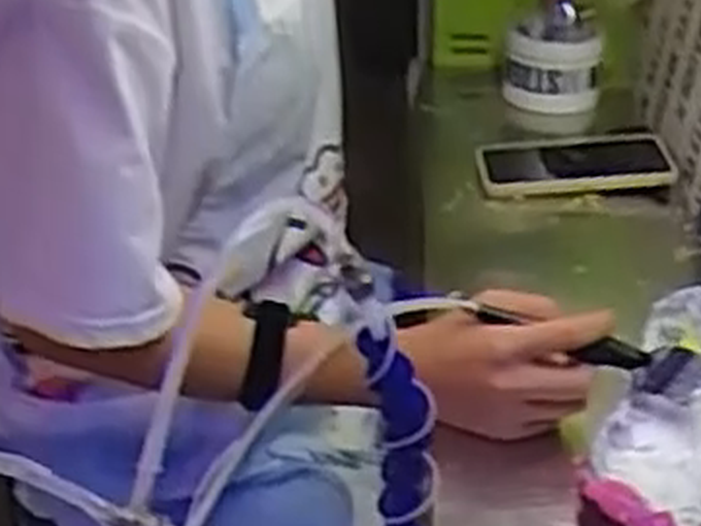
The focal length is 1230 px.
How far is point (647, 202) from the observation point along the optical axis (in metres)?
1.103

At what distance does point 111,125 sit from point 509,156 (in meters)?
0.640

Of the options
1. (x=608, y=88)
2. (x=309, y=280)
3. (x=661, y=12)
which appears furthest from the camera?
(x=608, y=88)

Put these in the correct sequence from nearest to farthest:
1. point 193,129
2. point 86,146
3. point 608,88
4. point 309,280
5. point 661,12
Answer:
point 86,146
point 193,129
point 309,280
point 661,12
point 608,88

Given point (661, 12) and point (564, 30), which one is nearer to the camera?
point (661, 12)

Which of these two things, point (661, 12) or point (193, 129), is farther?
point (661, 12)

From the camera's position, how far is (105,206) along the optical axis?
72.9cm

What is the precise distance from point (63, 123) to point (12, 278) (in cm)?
12.4

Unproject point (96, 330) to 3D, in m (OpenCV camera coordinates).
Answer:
(-0.144, 0.039, 0.712)

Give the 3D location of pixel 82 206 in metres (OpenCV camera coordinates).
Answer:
(-0.158, -0.033, 0.748)

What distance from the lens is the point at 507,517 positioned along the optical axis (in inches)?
30.09

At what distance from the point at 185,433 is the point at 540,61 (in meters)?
0.668

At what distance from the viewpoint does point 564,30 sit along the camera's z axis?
1.303 meters

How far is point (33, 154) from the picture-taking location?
2.526 feet

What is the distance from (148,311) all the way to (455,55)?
86.5 cm

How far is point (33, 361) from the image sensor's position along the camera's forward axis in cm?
90.1

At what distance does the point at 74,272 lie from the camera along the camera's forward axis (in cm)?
77.2

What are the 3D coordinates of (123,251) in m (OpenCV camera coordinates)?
(-0.131, -0.007, 0.725)

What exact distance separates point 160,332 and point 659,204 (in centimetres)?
55.4

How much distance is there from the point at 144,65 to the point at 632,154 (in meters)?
0.575

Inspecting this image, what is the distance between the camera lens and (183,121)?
2.676 feet

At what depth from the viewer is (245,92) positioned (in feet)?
2.686

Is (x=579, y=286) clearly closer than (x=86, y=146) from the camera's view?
No
